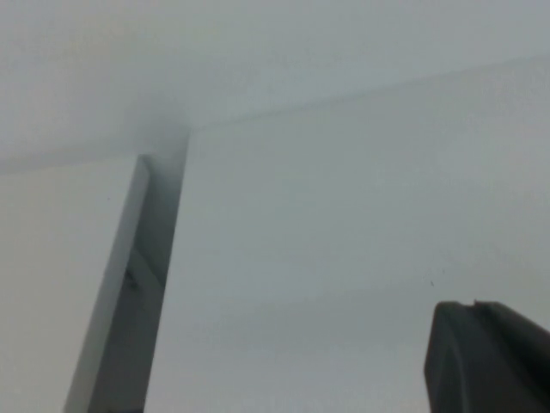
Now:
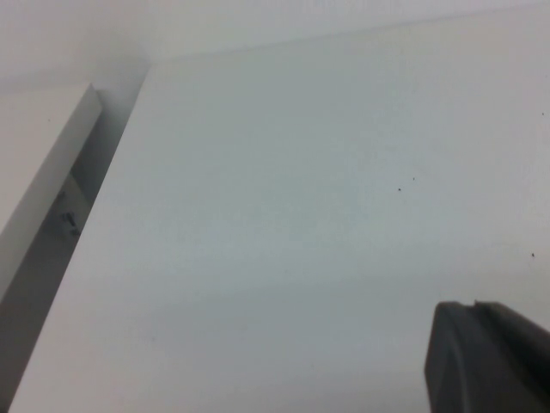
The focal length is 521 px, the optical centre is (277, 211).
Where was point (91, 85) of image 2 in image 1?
[140, 155]
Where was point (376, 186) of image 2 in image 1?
[418, 275]
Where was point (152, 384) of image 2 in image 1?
out of view
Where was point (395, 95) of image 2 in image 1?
[426, 170]
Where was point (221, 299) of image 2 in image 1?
[295, 397]
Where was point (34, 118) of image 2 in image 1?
[94, 195]
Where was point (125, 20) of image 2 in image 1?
[167, 96]
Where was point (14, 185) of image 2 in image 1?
[91, 273]
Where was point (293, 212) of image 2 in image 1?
[346, 303]
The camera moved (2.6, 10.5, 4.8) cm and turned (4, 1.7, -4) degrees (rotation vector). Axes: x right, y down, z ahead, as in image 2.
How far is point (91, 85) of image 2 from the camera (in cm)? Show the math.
Same point in image 1: (140, 155)
Lens distortion: small
Without the rotation = (140, 155) rotated by (-4, -1.7, 4) degrees = (127, 181)
Shift in y = 181 - 85 = 96 px
Pixels from centre = 181 - 211 = -30 px
Depth = (focal length · move down - pixels from centre · move ahead) / shift = (521 · 10.5 - (-30) · 4.8) / 96 = (5470.5 - (-144)) / 96 = 5614.5 / 96 = 58.5 cm
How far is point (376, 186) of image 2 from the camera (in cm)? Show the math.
Same point in image 1: (418, 275)
Lens distortion: small
Without the rotation = (418, 275) rotated by (-4, -1.7, 4) degrees = (397, 321)
Shift in y = 321 - 186 = 135 px
Pixels from centre = 321 - 211 = 110 px
Depth = (focal length · move down - pixels from centre · move ahead) / shift = (521 · 10.5 - 110 · 4.8) / 135 = (5470.5 - 528) / 135 = 4942.5 / 135 = 36.6 cm
